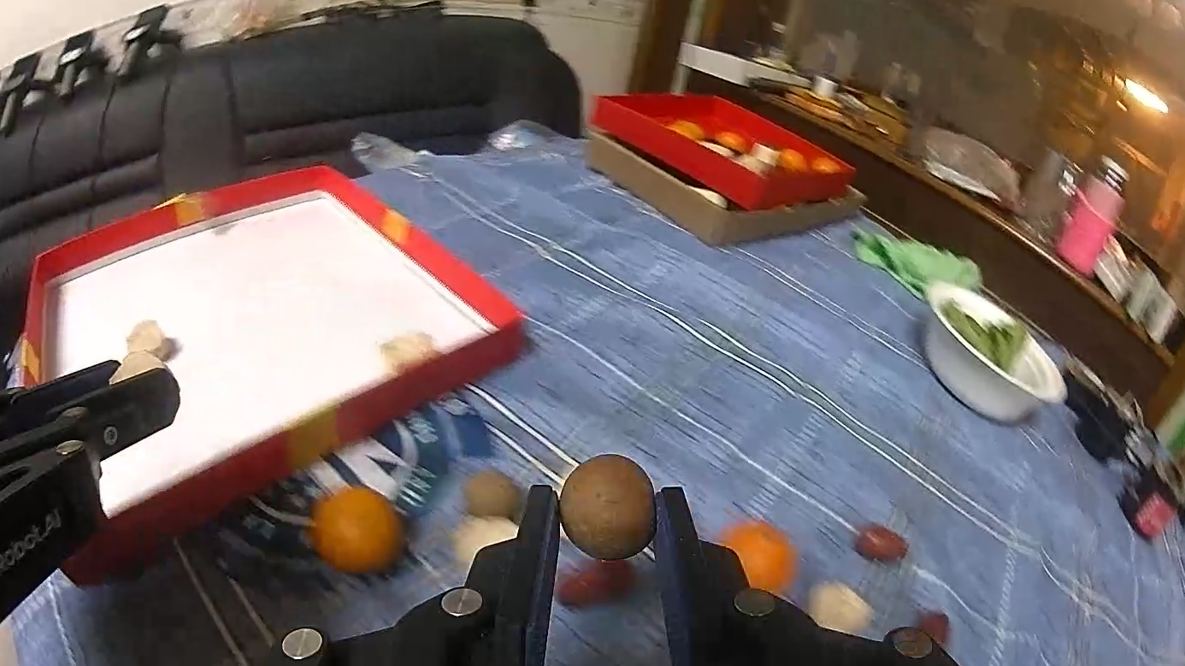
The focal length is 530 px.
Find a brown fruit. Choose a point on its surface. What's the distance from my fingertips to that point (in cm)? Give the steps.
Where the fingertips would meet: pixel (607, 523), depth ≈ 12.9 cm
Brown fruit: pixel (607, 494), depth ≈ 11.3 cm
Forward = object depth − fingertip depth = 11.3 − 12.9 = -1.6 cm
Right of the fingertips ≈ 0.0 cm
Down from the fingertips ≈ -1.1 cm
Total distance = √(forward² + right² + down²) = √((-1.6)² + 0.0² + (-1.1)²) = 1.9 cm
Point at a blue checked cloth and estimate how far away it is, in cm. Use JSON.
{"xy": [763, 379], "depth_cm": 31.8}
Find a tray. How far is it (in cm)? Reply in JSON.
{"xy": [635, 120], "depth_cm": 50.7}
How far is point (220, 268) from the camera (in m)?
0.28
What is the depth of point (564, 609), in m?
0.18
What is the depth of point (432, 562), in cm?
18.9
